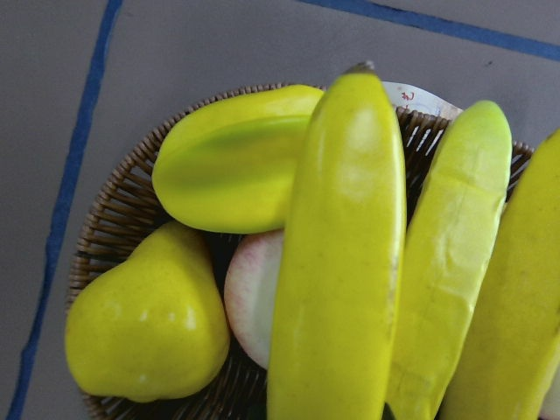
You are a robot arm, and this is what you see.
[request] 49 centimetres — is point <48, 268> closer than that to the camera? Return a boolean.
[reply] True
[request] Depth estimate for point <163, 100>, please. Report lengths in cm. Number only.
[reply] 25.5
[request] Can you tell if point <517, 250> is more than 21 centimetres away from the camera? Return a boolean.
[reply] False
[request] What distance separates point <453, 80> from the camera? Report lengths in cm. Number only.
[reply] 26.0
